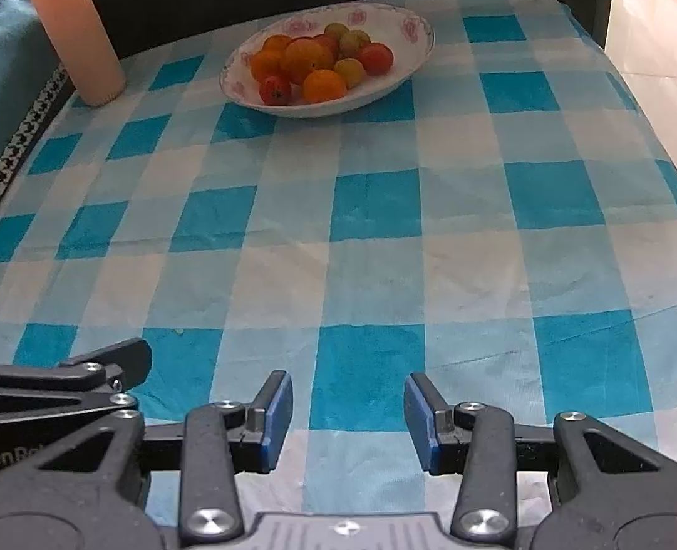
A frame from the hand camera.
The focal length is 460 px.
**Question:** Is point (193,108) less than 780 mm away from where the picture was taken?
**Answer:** Yes.

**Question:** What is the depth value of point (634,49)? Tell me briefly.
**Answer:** Point (634,49) sits 871 mm from the camera.

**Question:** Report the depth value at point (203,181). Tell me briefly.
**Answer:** Point (203,181) is at a depth of 340 mm.

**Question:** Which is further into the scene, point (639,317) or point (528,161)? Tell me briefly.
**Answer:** Measured from the camera, the farther of point (639,317) and point (528,161) is point (528,161).

